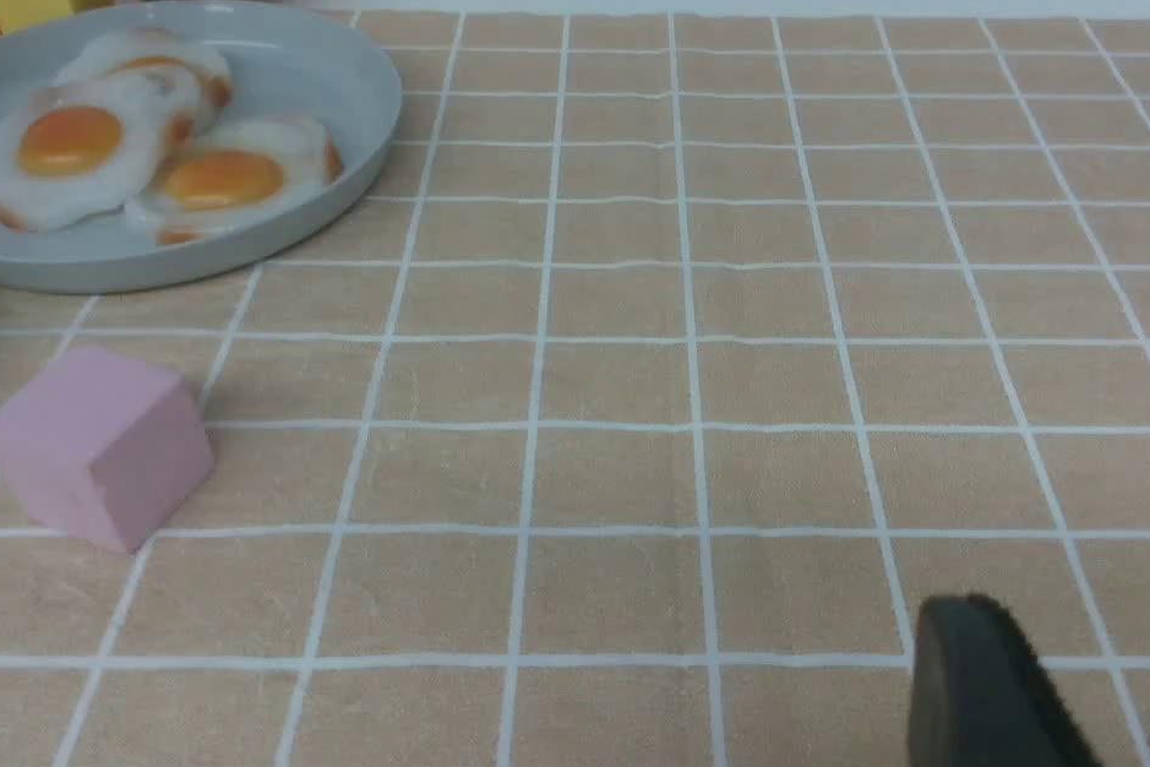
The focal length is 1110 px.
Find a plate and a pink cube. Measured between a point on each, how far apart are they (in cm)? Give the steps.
Plate: pixel (308, 68), depth ≈ 46.2 cm
Pink cube: pixel (96, 438), depth ≈ 26.6 cm
Offset in the image plane ≈ 14.9 cm
Depth offset = 46.2 - 26.6 = 19.6 cm
Total distance = √(offset in the image plane² + depth offset²) = √(14.9² + 19.6²) = 24.6 cm
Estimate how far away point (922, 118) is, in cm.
45.1
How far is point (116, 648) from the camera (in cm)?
26.3
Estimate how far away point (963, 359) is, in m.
0.34
